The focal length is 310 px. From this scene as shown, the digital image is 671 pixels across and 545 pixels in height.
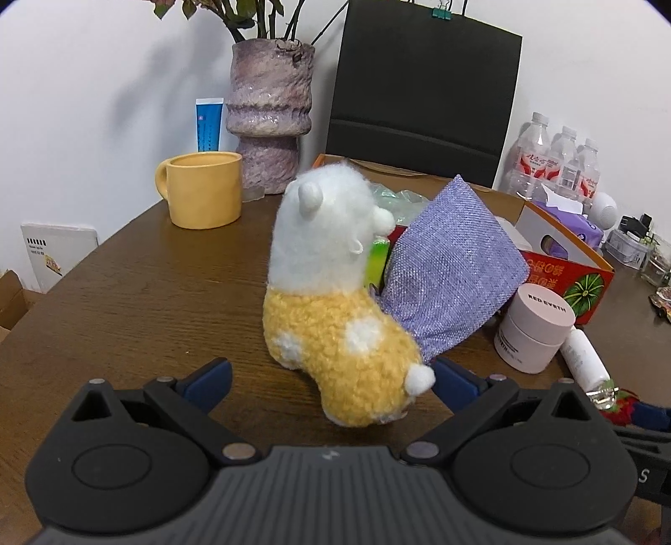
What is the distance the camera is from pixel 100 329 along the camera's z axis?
19.1 centimetres

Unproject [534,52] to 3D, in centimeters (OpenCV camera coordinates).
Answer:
(37.8, -43.3, 37.1)

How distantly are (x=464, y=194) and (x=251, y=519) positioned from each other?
0.227 metres

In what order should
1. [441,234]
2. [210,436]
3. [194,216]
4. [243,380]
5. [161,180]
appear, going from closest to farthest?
1. [210,436]
2. [243,380]
3. [441,234]
4. [194,216]
5. [161,180]

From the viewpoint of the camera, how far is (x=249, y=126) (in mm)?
391

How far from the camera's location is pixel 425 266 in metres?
0.200

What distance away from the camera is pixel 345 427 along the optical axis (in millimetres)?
161

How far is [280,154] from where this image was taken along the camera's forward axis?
1.448 ft

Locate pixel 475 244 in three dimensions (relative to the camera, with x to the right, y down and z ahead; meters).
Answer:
(0.101, -0.027, 0.205)

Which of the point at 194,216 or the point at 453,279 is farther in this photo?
the point at 194,216

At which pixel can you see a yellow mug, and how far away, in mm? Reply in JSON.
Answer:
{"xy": [205, 189], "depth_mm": 318}

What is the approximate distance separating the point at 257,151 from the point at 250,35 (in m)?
0.202

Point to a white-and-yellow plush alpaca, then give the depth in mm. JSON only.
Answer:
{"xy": [336, 302], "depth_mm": 153}

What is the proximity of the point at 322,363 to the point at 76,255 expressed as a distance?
91.4 centimetres

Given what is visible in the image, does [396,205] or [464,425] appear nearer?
[464,425]

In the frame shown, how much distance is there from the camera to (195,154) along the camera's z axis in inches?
14.42

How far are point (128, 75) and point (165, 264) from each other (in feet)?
1.708

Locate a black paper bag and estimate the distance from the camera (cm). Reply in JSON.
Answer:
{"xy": [423, 88], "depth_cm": 35.5}

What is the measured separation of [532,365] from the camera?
0.655 feet

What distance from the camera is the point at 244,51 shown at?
0.336 metres
